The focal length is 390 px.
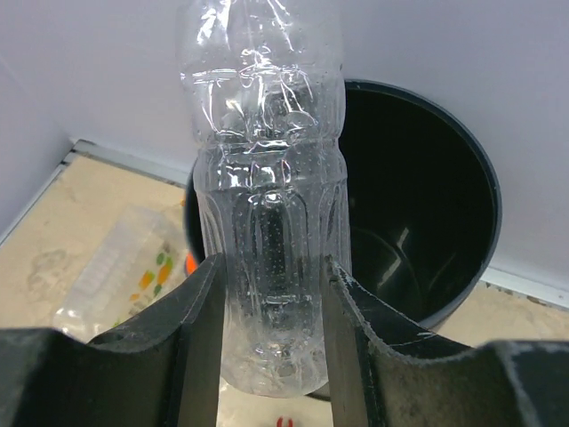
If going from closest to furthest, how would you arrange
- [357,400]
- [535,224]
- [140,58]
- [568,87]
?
[357,400] → [568,87] → [535,224] → [140,58]

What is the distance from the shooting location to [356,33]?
0.31 meters

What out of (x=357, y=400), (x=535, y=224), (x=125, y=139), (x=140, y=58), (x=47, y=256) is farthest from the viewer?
(x=125, y=139)

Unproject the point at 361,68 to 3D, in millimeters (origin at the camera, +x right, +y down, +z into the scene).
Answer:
(67, -126, 339)

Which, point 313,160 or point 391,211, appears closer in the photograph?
point 313,160

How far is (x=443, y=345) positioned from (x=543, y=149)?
1.084 ft

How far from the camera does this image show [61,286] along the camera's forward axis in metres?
0.55

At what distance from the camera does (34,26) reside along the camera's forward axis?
48.1 centimetres

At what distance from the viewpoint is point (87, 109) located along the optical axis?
0.60 metres

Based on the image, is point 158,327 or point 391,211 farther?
point 391,211

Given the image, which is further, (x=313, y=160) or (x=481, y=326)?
(x=481, y=326)

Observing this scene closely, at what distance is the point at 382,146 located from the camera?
1.186 feet

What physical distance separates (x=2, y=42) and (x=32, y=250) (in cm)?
30.6

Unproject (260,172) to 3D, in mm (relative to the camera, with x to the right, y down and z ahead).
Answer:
(-9, -15, 138)

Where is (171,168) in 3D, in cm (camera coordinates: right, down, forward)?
(-19.1, -7.5, 64.6)

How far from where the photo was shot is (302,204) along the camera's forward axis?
0.14 meters

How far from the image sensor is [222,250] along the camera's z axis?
0.14m

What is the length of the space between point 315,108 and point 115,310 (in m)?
0.41

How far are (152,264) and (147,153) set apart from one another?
0.778 ft

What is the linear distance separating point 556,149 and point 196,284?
1.112ft

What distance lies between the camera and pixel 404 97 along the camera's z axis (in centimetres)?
31.6

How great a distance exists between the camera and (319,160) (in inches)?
5.73

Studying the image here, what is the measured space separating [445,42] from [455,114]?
7.0 cm
